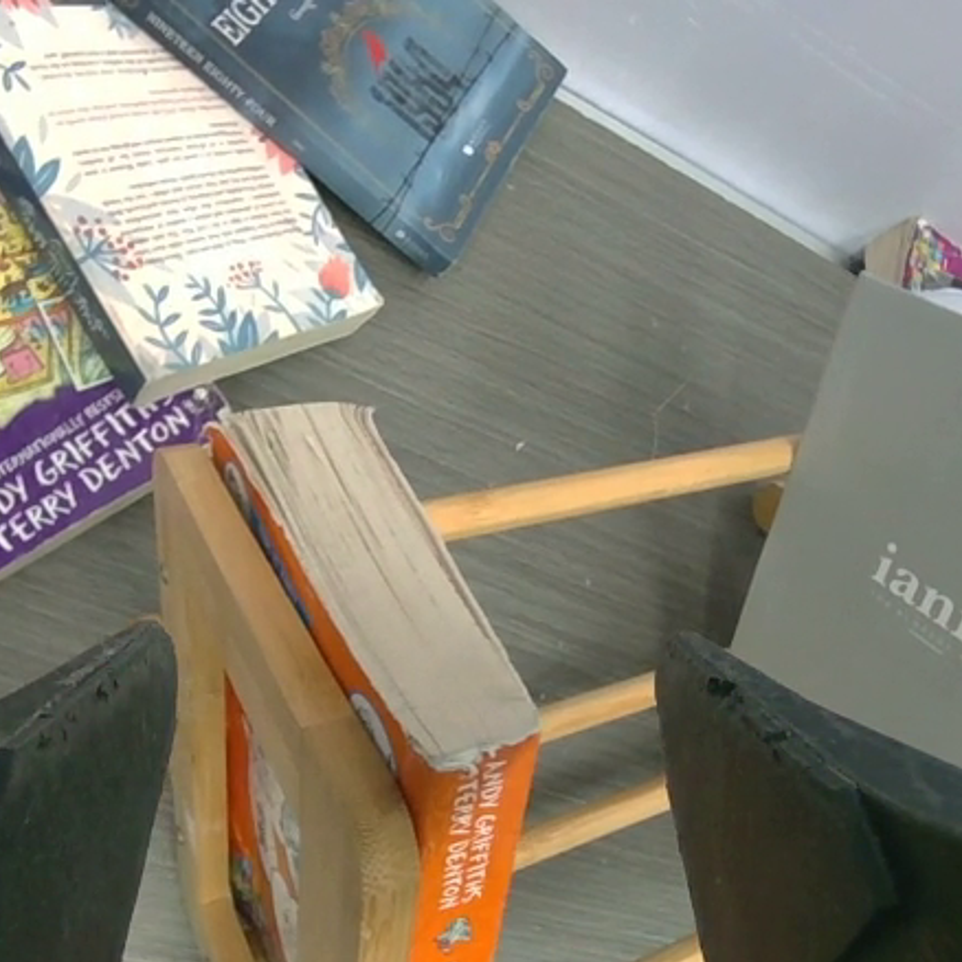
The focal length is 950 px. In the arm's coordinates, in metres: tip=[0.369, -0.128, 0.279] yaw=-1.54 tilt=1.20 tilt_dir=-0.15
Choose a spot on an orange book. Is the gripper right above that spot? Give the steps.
Orange book: pixel (411, 649)
Spot straight below the gripper: (350, 668)
Error right in the picture ≈ 0.011 m
Error up in the picture ≈ 0.005 m
Picture right, in the arm's axes = (cos(yaw), sin(yaw)) = (cos(-1.54), sin(-1.54)) = (0.031, -1.000)
Picture up, in the arm's axes = (-sin(yaw), cos(yaw)) = (1.000, 0.031)
Move = error right × picture right + error up × picture up = 0.011 × (0.031, -1.000) + 0.005 × (1.000, 0.031) = (0.005, -0.011) m
Goal = tip + move = (0.369, -0.128) + (0.005, -0.011) = (0.374, -0.139) m
Distance to move = √(0.005² + (-0.011)²) = 0.012 m
Lined up (within 0.02 m)? 0.012 < 0.02, so yes
